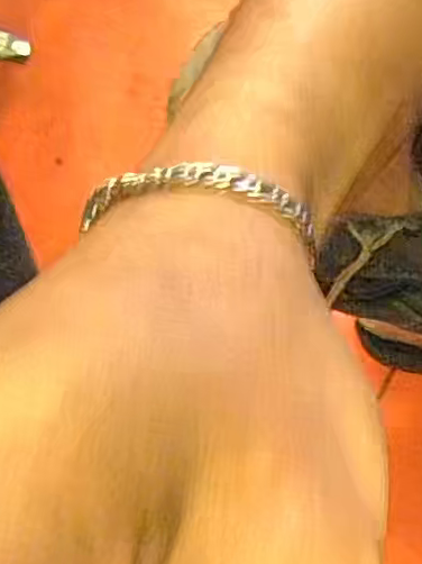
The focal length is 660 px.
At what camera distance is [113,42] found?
75.2 cm

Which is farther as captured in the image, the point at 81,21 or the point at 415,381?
the point at 81,21

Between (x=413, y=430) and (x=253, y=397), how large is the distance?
0.541 meters

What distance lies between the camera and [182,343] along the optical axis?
0.258 ft

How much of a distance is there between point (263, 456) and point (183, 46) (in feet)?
2.465

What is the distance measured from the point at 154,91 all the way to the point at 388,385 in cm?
41.5

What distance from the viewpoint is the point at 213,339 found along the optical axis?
0.265 ft

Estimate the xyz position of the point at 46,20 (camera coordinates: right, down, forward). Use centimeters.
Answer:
(-18.3, -29.0, 74.1)

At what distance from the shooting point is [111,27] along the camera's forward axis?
0.752m

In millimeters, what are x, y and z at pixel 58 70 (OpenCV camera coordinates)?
(-168, -233, 733)

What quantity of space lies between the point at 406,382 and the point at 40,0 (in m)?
0.571

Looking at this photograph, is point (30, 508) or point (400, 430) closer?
point (30, 508)

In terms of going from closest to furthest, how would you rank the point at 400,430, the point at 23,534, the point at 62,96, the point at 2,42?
the point at 23,534 < the point at 2,42 < the point at 400,430 < the point at 62,96

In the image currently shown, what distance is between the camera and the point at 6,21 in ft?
2.485

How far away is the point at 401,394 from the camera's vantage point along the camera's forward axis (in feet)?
1.919

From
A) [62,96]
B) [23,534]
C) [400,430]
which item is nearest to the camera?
[23,534]

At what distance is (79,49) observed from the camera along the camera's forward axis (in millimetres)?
748

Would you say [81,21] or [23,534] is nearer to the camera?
[23,534]

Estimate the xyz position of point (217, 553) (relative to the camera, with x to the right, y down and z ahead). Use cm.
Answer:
(0.1, 2.8, 6.8)

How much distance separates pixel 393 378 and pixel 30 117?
1.549 ft

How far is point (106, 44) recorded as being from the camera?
0.746m

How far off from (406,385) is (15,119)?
49.6cm

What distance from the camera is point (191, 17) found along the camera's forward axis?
0.795 m
